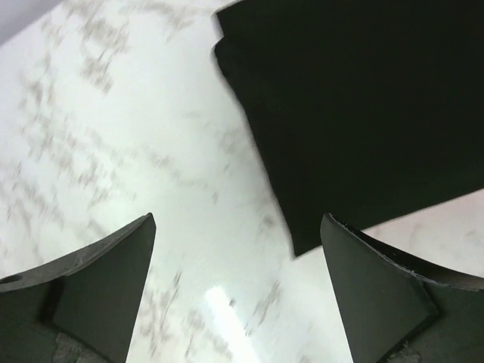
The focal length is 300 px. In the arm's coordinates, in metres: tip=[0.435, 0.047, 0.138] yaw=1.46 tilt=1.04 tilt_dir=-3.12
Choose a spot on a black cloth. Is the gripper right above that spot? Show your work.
Black cloth: pixel (360, 94)
Where the gripper would land: (268, 226)
Error right in the image ≈ 0.083 m
Error up in the image ≈ 0.107 m
Image right, in the arm's axes = (cos(yaw), sin(yaw)) = (cos(1.46), sin(1.46)) = (0.111, 0.994)
Image up, in the arm's axes = (-sin(yaw), cos(yaw)) = (-0.994, 0.111)
Move = error right · image right + error up · image up = 0.083 · (0.111, 0.994) + 0.107 · (-0.994, 0.111) = (-0.097, 0.094) m
New position = tip + move = (0.435, 0.047) + (-0.097, 0.094) = (0.338, 0.141) m
Length of the move = √((-0.097)² + 0.094²) = 0.135 m
Lined up (within 0.02 m)? 0.135 ≥ 0.02, so no
